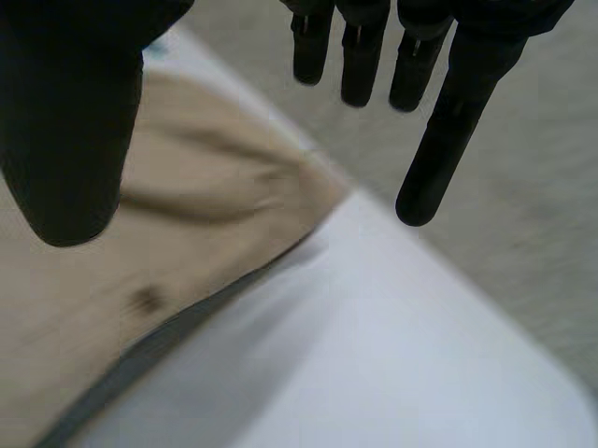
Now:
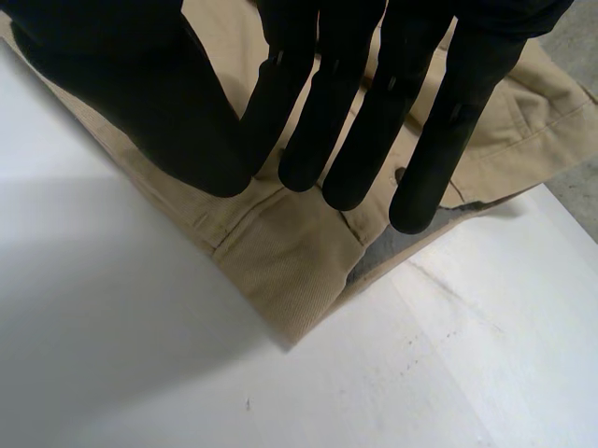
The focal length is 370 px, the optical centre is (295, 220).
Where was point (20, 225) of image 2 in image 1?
out of view
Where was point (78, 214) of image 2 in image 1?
out of view
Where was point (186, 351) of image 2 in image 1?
out of view
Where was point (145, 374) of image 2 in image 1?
out of view
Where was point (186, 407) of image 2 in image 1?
out of view
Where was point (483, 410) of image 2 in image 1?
out of view
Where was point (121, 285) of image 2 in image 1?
out of view
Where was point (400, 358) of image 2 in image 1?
out of view
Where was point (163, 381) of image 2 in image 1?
out of view
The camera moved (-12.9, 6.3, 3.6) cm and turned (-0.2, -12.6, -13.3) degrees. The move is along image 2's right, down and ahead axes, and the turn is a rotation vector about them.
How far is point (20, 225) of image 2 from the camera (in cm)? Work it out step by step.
Match in image 1: out of view, so can't triangulate
Estimated depth ≈ 11.0 cm
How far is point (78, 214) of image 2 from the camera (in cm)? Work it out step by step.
Match in image 1: out of view, so can't triangulate
Estimated depth ≈ 12.0 cm
